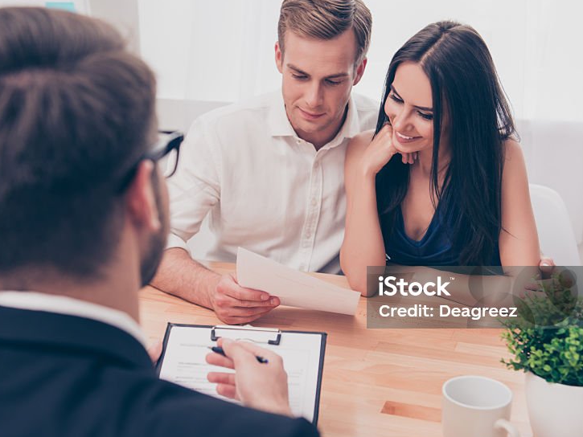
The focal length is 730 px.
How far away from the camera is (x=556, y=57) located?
249 centimetres

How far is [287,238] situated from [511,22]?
1213 millimetres

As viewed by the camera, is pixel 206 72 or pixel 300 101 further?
pixel 206 72

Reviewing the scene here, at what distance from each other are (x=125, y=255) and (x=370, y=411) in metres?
0.55

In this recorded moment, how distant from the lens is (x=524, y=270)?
1.60m

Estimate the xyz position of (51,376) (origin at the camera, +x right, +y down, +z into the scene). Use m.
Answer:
(-0.19, 0.13, 0.59)

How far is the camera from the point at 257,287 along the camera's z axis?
4.34 ft

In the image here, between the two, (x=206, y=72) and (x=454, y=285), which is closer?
(x=454, y=285)

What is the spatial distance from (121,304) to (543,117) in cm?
218

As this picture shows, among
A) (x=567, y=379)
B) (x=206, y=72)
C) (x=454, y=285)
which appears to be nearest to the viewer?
(x=567, y=379)

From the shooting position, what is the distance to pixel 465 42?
1.62m

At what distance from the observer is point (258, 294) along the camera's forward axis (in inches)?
52.6

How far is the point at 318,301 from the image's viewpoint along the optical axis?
1326 mm

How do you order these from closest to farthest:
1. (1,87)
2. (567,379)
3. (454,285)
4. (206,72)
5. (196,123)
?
(1,87) < (567,379) < (454,285) < (196,123) < (206,72)

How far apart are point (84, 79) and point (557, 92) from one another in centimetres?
223

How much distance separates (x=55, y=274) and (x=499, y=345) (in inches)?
34.4

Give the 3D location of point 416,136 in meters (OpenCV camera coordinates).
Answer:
(0.29, -0.19, 1.67)

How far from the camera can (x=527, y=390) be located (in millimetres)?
996

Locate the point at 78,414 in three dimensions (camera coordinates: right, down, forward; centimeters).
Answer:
(-17, 15, 57)

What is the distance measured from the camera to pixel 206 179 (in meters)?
1.85

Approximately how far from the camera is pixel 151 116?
67cm

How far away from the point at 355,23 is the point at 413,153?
340 millimetres
